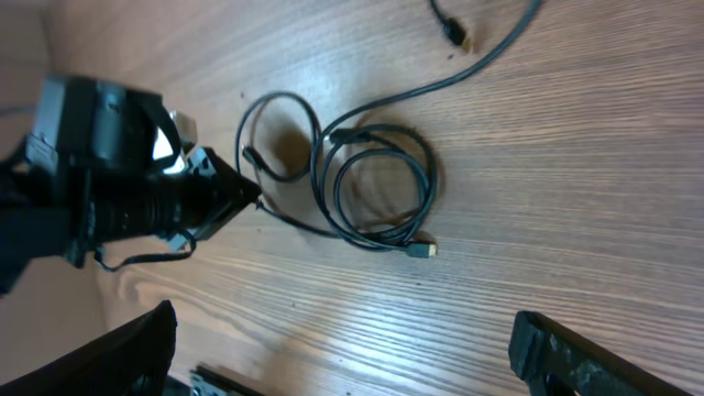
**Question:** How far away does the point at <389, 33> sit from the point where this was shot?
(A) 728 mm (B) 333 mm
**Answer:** (B)

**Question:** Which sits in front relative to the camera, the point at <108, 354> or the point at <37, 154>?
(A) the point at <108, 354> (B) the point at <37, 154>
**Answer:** (A)

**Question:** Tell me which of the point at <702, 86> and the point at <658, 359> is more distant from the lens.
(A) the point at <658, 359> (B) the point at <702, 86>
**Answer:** (A)

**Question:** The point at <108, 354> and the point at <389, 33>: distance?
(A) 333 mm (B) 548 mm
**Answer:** (A)

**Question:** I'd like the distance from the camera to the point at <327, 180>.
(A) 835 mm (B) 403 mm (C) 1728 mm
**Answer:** (B)

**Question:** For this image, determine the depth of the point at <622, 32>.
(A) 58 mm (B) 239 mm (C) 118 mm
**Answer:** (B)

